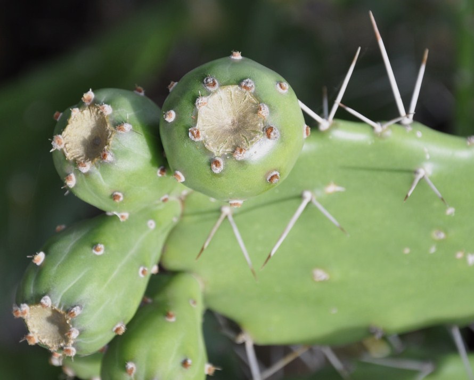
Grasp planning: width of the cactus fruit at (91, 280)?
Looks like 3.2 centimetres.

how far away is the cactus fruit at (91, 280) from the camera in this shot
It's about 23.5 centimetres away.

